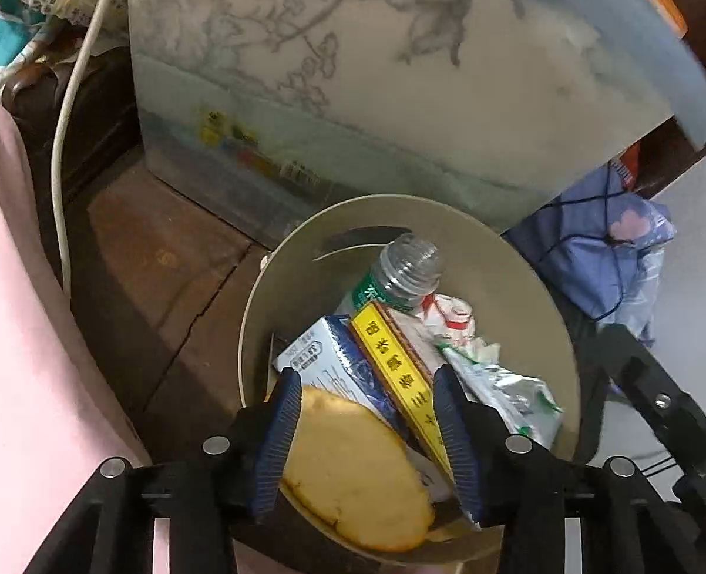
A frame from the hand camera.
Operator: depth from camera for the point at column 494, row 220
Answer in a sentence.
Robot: The camera's distance to the point at column 494, row 220 comes out to 0.253 m.
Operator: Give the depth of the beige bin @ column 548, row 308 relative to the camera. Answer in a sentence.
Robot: In camera coordinates, the beige bin @ column 548, row 308 has a depth of 0.231 m.
